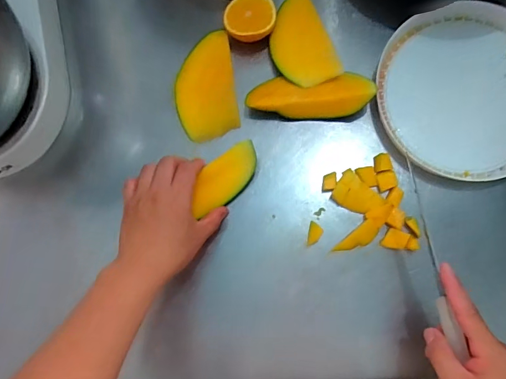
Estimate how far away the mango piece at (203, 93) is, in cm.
45.0
